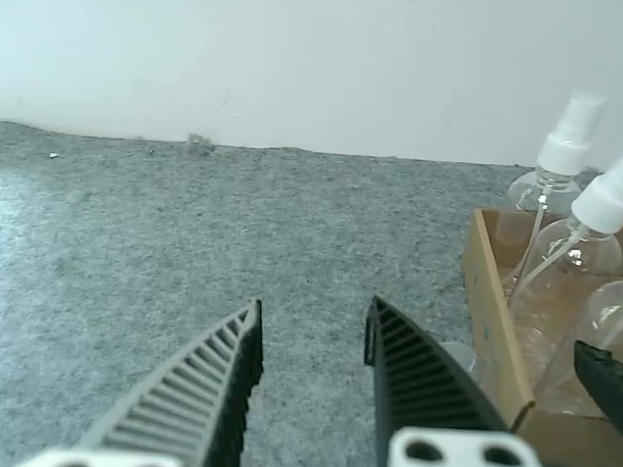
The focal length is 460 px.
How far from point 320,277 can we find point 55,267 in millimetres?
204

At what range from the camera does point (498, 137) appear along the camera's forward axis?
1.523ft

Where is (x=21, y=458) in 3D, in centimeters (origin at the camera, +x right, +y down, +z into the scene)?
(-15.1, 11.8, 23.9)

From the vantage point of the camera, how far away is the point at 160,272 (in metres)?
0.351

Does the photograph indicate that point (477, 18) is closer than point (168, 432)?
No

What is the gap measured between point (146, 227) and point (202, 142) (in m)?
0.140

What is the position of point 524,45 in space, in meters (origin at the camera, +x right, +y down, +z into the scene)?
(0.189, -0.167, 0.410)

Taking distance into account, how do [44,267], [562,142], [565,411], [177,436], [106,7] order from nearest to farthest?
[177,436], [565,411], [562,142], [44,267], [106,7]

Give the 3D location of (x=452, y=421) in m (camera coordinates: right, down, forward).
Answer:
(0.025, 0.033, 0.082)

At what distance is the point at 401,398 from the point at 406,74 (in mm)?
401

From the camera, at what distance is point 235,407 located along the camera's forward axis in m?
0.093

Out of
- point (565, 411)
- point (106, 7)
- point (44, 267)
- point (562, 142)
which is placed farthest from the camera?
point (106, 7)

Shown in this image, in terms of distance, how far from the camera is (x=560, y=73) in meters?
0.420

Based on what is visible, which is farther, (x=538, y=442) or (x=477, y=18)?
(x=477, y=18)

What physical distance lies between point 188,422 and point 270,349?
0.216 metres

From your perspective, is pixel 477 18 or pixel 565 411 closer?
pixel 565 411

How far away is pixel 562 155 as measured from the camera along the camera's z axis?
9.79 inches

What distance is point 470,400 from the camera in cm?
8.8

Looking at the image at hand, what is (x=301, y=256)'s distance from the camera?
36.6cm

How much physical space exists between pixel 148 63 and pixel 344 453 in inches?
16.07

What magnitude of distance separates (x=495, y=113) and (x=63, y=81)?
1.469 feet

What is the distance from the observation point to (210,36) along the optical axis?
44.2 cm

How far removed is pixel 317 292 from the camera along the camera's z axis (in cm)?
33.4
